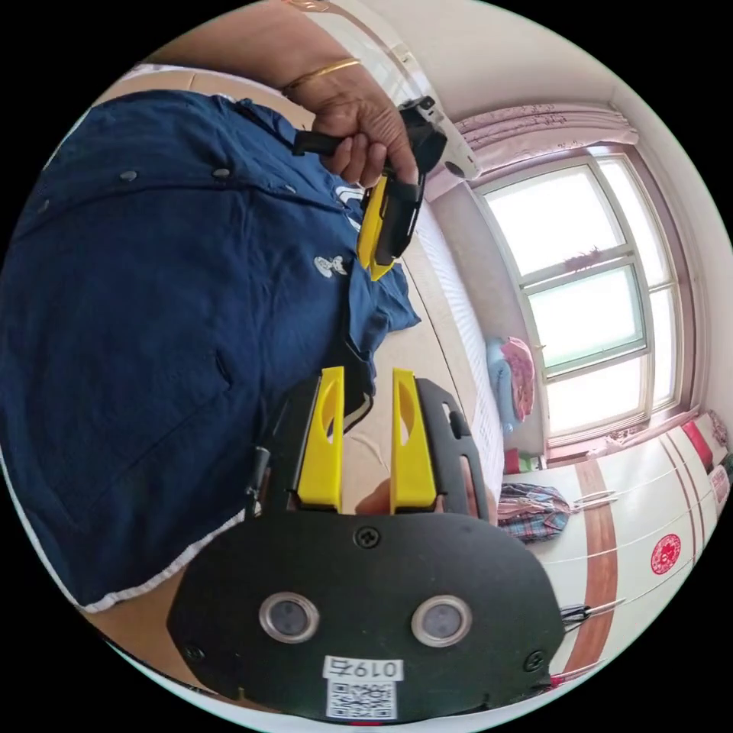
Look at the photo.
(1) Please verify whether the lens is less than 4 inches from pixel (337, 553). Return a boolean.
Solution: true
